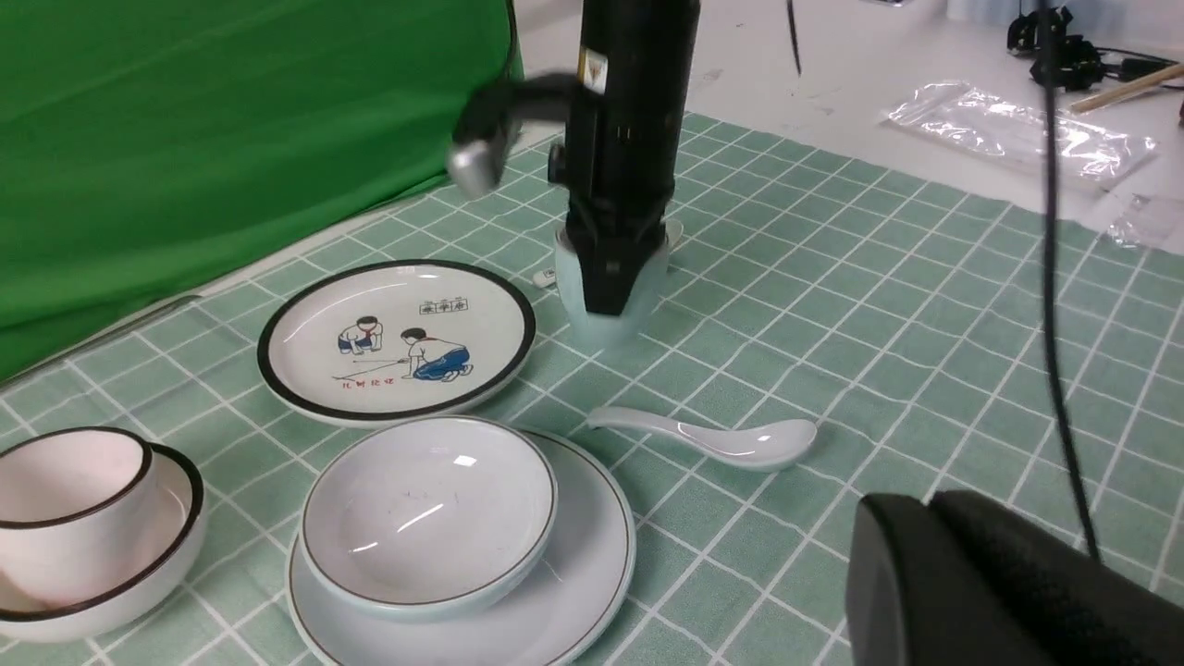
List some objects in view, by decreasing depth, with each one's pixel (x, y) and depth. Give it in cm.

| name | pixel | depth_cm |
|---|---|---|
| wooden stick | [1128, 89] | 99.9 |
| clear plastic bag | [962, 116] | 97.2 |
| clear plastic bag | [1146, 221] | 76.6 |
| white spoon | [546, 278] | 67.9 |
| white plate with black rim | [381, 345] | 60.4 |
| white spoon | [773, 447] | 51.0 |
| white bowl | [437, 518] | 46.2 |
| white plate | [583, 577] | 43.4 |
| white bowl | [72, 501] | 41.3 |
| white bowl | [168, 549] | 39.7 |

